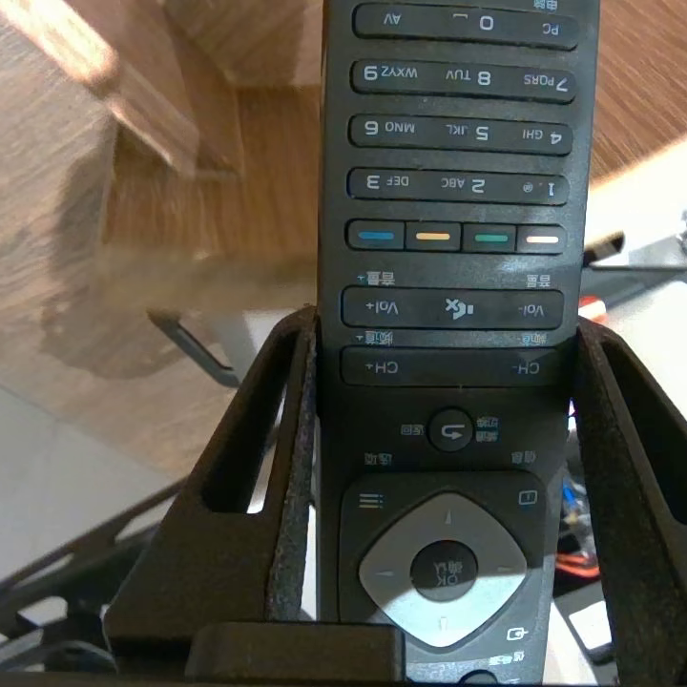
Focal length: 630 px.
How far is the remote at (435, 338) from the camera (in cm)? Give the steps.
Actual size: about 4.4 cm
Edge pixels: (319, 336), (575, 342)
Apparent size = sqrt((575 - 319)^2 + (342 - 336)^2) = 256 px
Depth = focal length * actual size / apparent size = 630 * 4.4 / 256 = 10.8 cm
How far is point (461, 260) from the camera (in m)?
0.104
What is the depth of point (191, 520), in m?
0.073
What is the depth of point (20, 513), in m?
0.894
